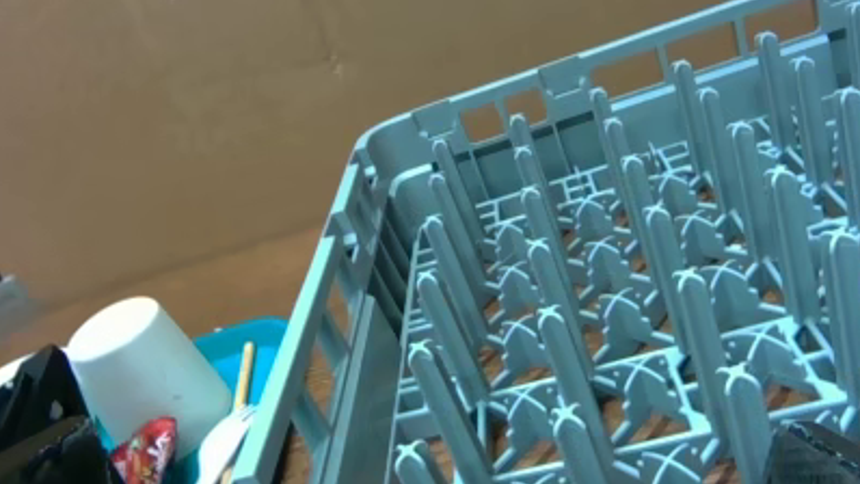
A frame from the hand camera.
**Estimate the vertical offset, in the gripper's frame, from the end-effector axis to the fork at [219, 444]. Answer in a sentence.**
In the tool frame, the vertical correction needed to align with the fork at [219, 444] is 21.8 centimetres down.

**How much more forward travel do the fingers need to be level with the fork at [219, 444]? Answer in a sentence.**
Along where the gripper points, the separation between its tips and the fork at [219, 444] is 23.0 centimetres.

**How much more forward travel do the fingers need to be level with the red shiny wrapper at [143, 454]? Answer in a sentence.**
Along where the gripper points, the separation between its tips and the red shiny wrapper at [143, 454] is 21.5 centimetres.

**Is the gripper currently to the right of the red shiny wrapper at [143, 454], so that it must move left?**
Yes.

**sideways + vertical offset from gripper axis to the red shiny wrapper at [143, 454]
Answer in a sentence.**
The in-plane displacement from the gripper axis to the red shiny wrapper at [143, 454] amounts to 16.1 centimetres left and 21.3 centimetres down.

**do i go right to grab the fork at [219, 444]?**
No.

